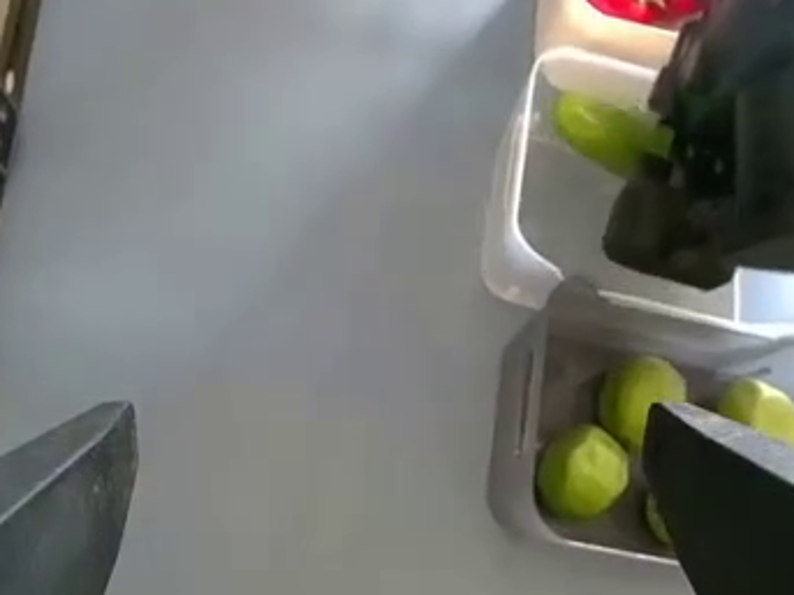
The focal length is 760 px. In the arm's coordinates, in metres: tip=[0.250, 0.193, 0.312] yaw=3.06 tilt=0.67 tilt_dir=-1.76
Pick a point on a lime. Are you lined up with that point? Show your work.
Lime: pixel (586, 466)
Where the gripper would land if lowered vertically: (306, 533)
Error right in the image ≈ 0.151 m
Error up in the image ≈ 0.034 m
Image right, in the arm's axes = (cos(yaw), sin(yaw)) = (cos(3.06), sin(3.06)) = (-0.997, 0.082)
Image up, in the arm's axes = (-sin(yaw), cos(yaw)) = (-0.082, -0.997)
Move = error right × image right + error up × image up = 0.151 × (-0.997, 0.082) + 0.034 × (-0.082, -0.997) = (-0.153, -0.022) m
New position = tip + move = (0.250, 0.193) + (-0.153, -0.022) = (0.097, 0.171) m
Length of the move = √((-0.153)² + (-0.022)²) = 0.155 m
Lined up (within 0.02 m)? 0.155 ≥ 0.02, so no
